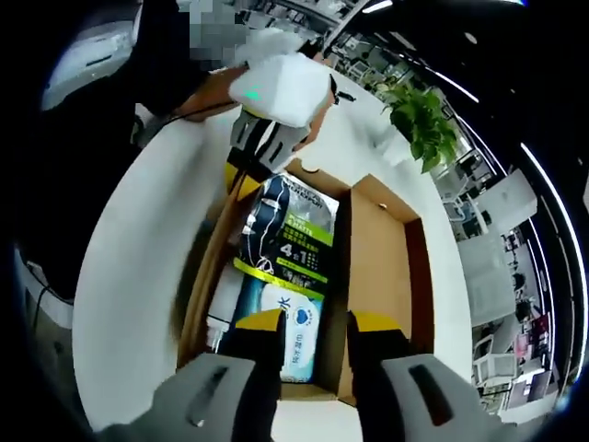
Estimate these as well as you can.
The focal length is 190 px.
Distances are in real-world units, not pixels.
### Judging from the image, how far is the spot at pixel (422, 244) from the spot at pixel (352, 221)?
Roughly 15.9 centimetres.

### From where this photo was taken, how far away is the spot at pixel (422, 244)?
Roughly 30.9 centimetres.

### The spot at pixel (342, 225) closer than 17 centimetres to the lens? Answer yes or no.
No.

### Ranking the spot at pixel (267, 178) and the spot at pixel (437, 313) by distance from the camera, which comes out farther?
The spot at pixel (437, 313).

### I want to know how far the spot at pixel (352, 221) is from the camera.
Roughly 26.8 centimetres.

### Could you work out the distance between the spot at pixel (342, 225) and the spot at pixel (204, 234)?
Roughly 20.0 centimetres.

### Find the depth of the spot at pixel (171, 319).
Roughly 17.1 centimetres.

